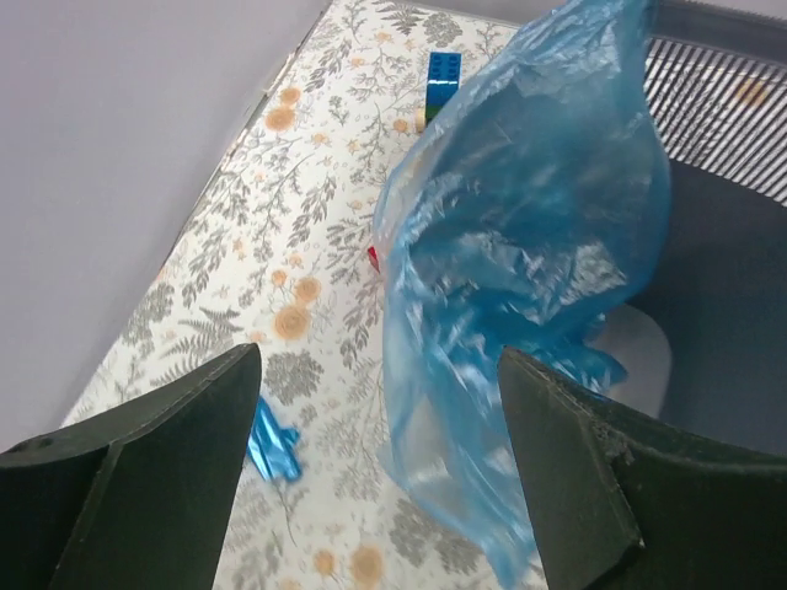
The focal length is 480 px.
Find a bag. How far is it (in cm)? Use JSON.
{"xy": [520, 218], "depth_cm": 22.2}
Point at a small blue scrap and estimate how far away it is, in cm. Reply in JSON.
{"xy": [272, 443], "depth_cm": 46.7}
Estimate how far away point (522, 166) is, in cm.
21.1
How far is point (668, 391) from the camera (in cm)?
46.5
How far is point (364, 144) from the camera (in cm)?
61.5
